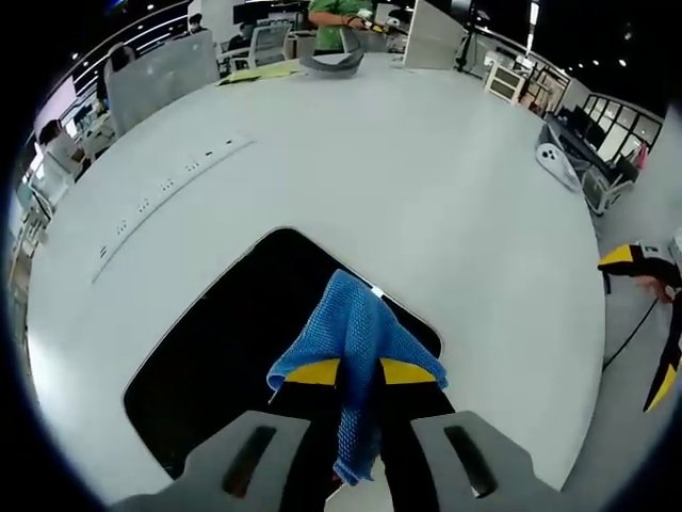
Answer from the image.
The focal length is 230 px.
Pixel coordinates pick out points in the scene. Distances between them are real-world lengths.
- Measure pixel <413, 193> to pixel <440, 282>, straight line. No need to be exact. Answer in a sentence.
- Measured point to point, pixel <413, 193> and pixel <440, 282> are 10 cm apart.
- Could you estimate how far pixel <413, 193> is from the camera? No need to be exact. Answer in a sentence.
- In this image, the depth of pixel <413, 193> is roughly 23 cm.
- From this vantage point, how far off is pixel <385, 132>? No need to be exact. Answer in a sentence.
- The camera sees pixel <385, 132> at a depth of 29 cm.
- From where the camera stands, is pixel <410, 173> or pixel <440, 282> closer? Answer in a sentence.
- Comparing how far pixel <410, 173> and pixel <440, 282> are from the camera, the nearer is pixel <440, 282>.
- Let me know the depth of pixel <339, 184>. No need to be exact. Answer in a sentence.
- Pixel <339, 184> lies at roughly 22 cm from the camera.
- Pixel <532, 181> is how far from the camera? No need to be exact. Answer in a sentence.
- Along the camera's viewing axis, pixel <532, 181> is 29 cm out.
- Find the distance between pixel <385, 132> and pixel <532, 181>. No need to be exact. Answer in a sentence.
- distance from pixel <385, 132> to pixel <532, 181> is roughly 28 cm
